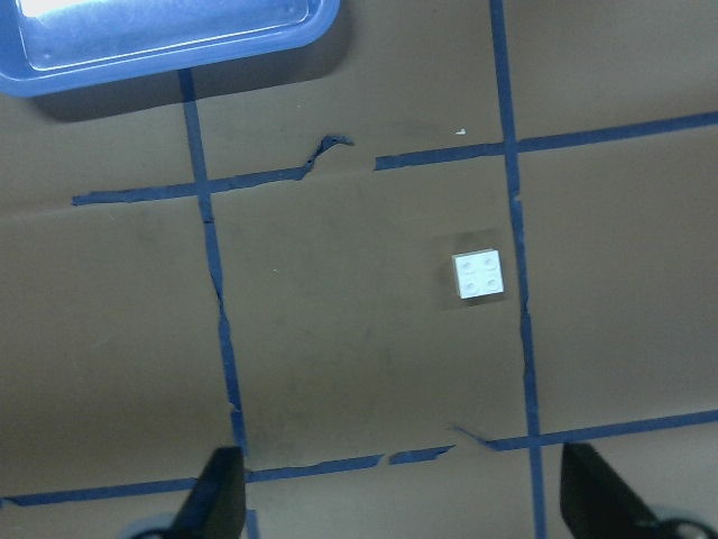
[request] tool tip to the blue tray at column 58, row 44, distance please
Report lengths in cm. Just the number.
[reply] 40.2
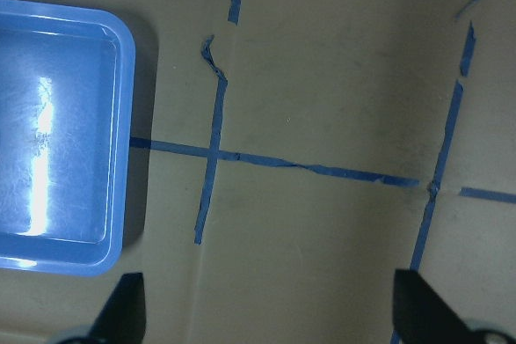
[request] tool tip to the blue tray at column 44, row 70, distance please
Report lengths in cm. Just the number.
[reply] 34.3
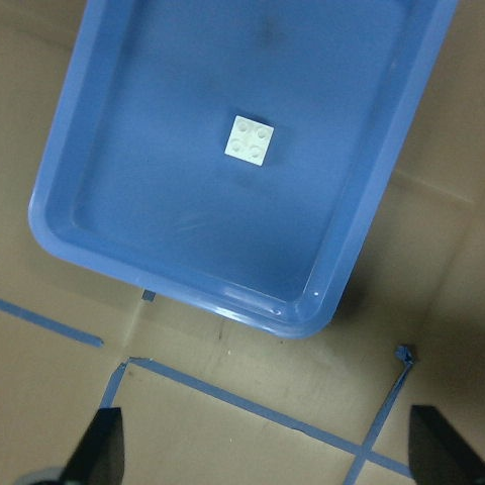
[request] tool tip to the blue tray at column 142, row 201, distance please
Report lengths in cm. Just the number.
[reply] 28.1
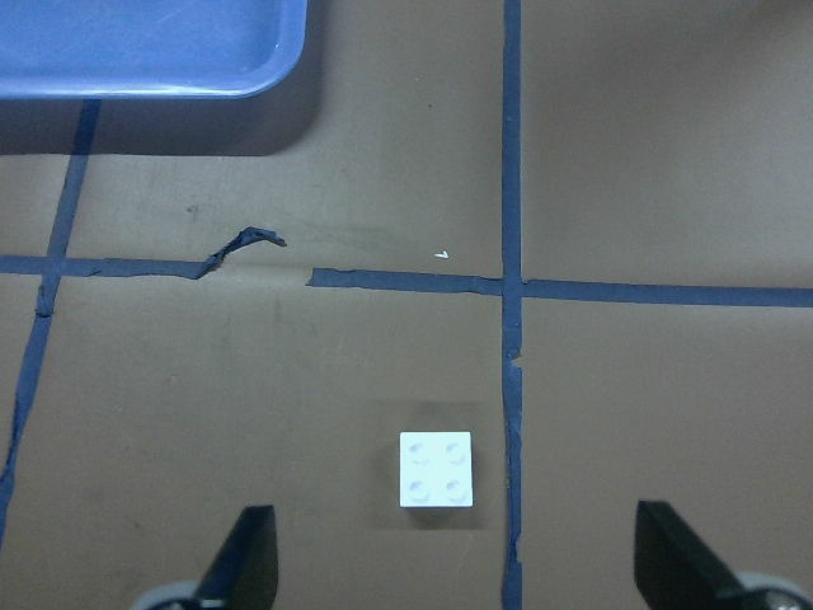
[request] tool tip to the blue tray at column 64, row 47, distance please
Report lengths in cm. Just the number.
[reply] 35.0
